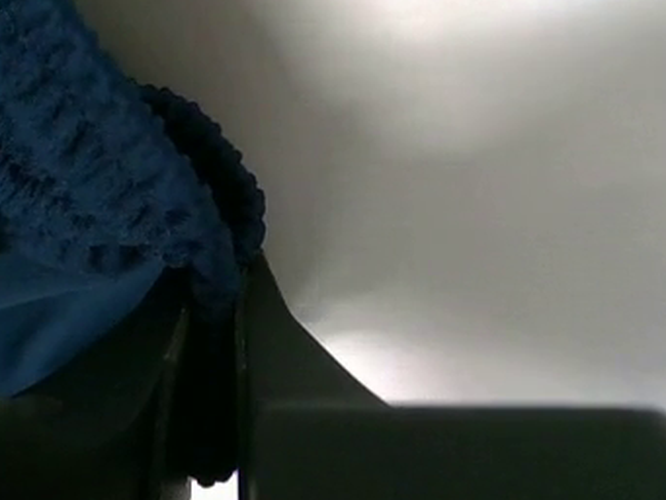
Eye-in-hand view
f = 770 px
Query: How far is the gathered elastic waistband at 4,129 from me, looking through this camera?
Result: 13.9 centimetres.
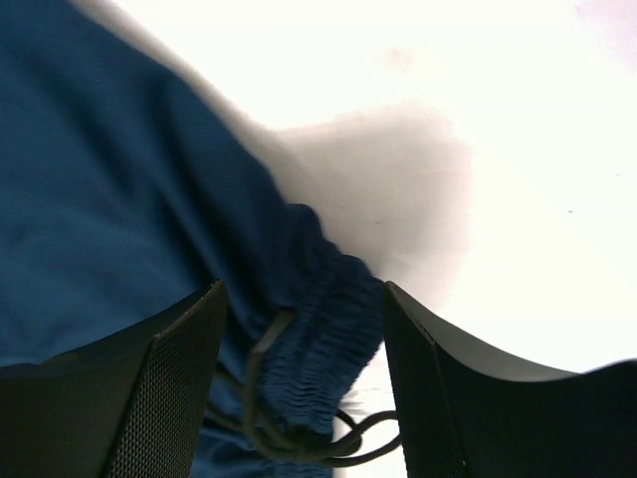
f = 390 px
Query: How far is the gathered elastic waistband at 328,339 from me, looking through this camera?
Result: 18.4 centimetres.
